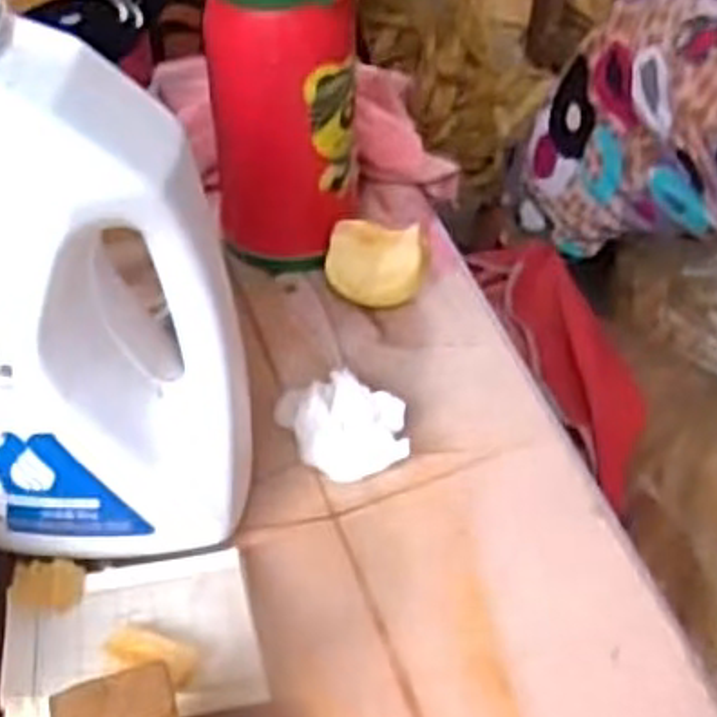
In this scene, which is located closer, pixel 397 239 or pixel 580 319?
pixel 397 239

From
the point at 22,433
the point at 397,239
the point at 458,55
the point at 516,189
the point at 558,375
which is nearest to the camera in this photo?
the point at 22,433

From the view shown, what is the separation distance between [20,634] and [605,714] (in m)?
0.24

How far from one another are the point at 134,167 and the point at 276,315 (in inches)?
10.75

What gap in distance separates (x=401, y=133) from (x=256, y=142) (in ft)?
0.37

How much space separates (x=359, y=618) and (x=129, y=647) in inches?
4.09

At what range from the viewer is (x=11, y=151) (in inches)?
13.76

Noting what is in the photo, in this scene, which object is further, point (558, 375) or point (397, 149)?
point (558, 375)

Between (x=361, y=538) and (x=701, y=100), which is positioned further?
(x=701, y=100)

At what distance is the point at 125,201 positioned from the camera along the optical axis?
1.178 ft

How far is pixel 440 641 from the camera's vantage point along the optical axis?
0.47 m

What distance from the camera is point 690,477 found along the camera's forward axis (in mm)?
878

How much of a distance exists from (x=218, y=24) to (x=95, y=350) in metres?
0.23

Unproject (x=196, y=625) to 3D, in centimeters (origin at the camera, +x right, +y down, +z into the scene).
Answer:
(-6.7, 11.0, 44.8)

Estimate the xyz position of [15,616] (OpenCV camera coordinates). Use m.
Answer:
(-0.143, 0.108, 0.448)

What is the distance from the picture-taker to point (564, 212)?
1.08 metres

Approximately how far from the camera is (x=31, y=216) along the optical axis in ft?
1.17

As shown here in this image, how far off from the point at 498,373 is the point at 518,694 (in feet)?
0.62

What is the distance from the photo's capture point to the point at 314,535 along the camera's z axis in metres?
0.51

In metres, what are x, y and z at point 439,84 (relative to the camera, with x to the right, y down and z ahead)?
(0.106, -0.363, 1.482)

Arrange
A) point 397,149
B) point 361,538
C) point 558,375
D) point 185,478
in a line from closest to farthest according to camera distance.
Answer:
point 185,478 < point 361,538 < point 397,149 < point 558,375

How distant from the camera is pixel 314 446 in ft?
1.75

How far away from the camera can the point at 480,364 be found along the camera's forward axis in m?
0.60
